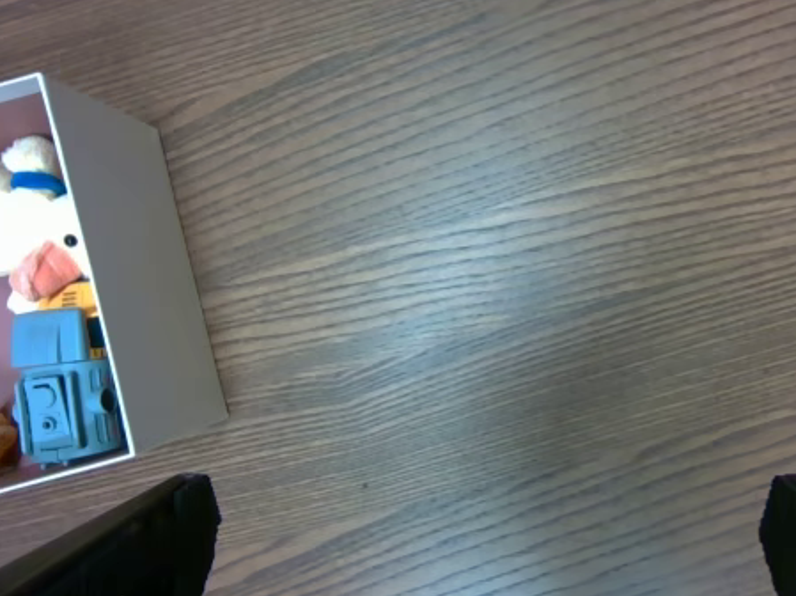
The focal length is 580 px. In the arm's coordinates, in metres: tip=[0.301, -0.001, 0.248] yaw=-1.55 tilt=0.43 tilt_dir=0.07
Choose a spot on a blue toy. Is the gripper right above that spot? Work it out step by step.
Blue toy: pixel (66, 414)
Going straight down, the gripper lands at: (492, 355)
Offset right in the picture ≈ -0.219 m
Offset up in the picture ≈ -0.026 m
Picture right, in the arm's axes = (cos(yaw), sin(yaw)) = (cos(-1.55), sin(-1.55)) = (0.021, -1.000)
Picture up, in the arm's axes = (-sin(yaw), cos(yaw)) = (1.000, 0.021)
Move = offset right × picture right + offset up × picture up = -0.219 × (0.021, -1.000) + (-0.026) × (1.000, 0.021) = (-0.031, 0.218) m
New position = tip + move = (0.301, -0.001) + (-0.031, 0.218) = (0.270, 0.217) m
Distance to move = √((-0.031)² + 0.218²) = 0.220 m
Lined up (within 0.02 m)? 0.220 ≥ 0.02, so no
